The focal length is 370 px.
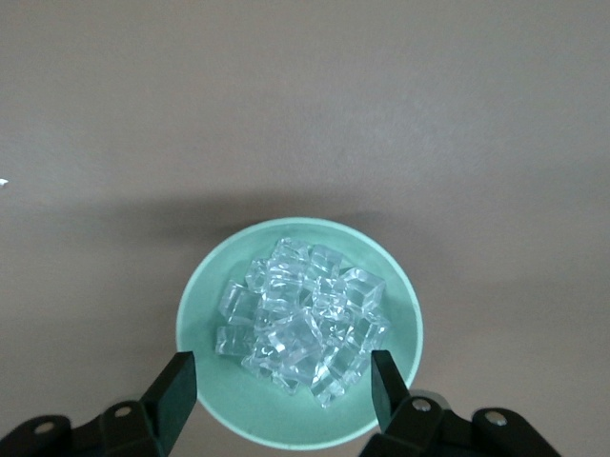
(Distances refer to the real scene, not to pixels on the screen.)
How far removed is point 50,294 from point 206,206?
131 millimetres

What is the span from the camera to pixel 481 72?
24.1 cm

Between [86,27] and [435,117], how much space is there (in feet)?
0.773

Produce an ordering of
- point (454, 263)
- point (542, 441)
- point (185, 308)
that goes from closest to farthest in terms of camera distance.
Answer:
point (542, 441)
point (185, 308)
point (454, 263)

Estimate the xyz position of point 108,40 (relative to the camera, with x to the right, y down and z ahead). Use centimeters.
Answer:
(-13.0, -12.4, 23.8)

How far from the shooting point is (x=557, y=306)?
262 mm

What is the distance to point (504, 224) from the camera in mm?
254

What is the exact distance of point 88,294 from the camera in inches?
10.29

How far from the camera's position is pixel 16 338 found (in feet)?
0.872

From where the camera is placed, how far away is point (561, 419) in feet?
0.896

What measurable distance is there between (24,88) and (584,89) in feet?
1.217

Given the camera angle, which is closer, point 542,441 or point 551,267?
point 542,441

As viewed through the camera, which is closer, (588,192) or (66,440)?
(66,440)

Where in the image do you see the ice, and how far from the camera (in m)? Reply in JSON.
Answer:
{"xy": [303, 324], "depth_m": 0.242}

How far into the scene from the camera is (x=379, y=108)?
0.800 ft

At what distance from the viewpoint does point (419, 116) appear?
0.803 ft

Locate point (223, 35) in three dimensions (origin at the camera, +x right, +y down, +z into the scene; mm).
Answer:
(-54, -126, 238)

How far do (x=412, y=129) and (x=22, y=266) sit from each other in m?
0.287
